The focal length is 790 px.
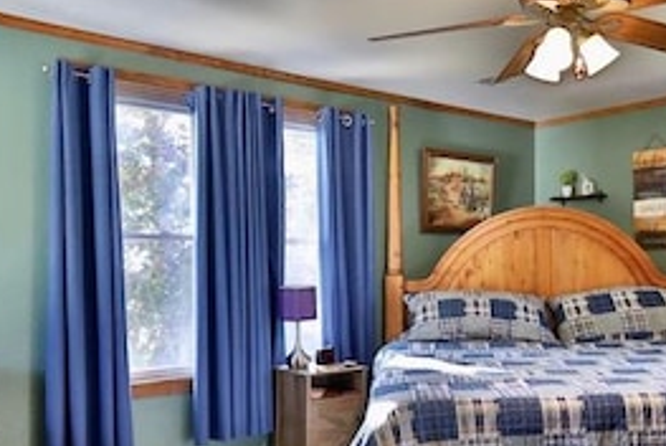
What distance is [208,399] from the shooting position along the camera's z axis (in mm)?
4481

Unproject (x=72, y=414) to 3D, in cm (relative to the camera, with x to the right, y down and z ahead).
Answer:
(-125, 95, 403)

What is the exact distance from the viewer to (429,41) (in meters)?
4.29

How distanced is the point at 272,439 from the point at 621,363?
217 cm

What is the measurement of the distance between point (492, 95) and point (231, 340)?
8.18 feet

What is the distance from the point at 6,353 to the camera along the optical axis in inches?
158

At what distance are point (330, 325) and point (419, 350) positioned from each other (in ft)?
2.74

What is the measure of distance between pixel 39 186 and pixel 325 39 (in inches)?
63.4

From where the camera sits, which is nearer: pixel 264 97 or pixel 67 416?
pixel 67 416

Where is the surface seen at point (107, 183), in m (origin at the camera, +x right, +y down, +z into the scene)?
(-1.10, -0.18, 4.19)

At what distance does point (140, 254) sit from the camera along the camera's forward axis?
4.53 metres

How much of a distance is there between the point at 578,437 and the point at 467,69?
267 centimetres

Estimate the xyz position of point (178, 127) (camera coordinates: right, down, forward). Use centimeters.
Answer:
(-84, -52, 469)

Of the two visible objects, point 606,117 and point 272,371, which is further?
point 606,117

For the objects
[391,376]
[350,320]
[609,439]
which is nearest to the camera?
[609,439]

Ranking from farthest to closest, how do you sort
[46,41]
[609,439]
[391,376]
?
[46,41], [391,376], [609,439]

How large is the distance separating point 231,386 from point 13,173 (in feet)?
5.12

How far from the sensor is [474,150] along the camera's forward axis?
5974mm

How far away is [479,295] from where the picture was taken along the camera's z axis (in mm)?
4990

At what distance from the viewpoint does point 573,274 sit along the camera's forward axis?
209 inches

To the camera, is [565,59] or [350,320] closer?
[565,59]

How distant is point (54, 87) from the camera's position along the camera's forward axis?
4.18 metres

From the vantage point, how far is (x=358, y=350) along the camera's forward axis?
5094 millimetres
